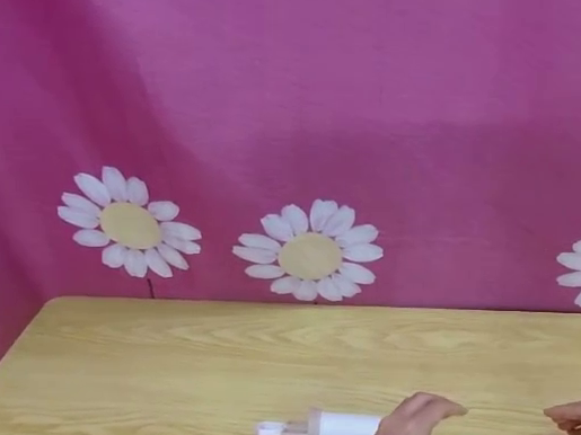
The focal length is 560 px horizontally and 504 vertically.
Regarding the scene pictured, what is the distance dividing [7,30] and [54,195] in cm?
22.8

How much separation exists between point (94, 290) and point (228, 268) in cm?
20.2

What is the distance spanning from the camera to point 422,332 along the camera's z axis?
706 millimetres

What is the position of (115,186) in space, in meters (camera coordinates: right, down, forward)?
(-0.207, -0.040, 0.687)

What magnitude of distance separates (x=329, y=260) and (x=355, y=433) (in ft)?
0.78

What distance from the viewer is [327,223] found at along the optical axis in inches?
26.71

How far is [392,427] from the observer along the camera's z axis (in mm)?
474

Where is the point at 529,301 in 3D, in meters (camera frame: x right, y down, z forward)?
(0.316, 0.124, 0.725)

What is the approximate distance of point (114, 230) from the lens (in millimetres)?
728

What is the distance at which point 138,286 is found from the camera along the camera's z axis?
78.9cm

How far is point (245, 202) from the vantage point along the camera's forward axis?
66.1 centimetres

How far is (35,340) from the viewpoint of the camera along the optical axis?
744 millimetres

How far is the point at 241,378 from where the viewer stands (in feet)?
2.19

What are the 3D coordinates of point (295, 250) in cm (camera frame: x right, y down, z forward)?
(0.7, 4.5, 69.9)

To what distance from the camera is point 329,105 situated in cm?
57.3

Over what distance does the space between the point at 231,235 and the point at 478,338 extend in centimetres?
33.9

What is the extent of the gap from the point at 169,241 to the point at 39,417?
258 mm

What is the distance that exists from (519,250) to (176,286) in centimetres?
45.0
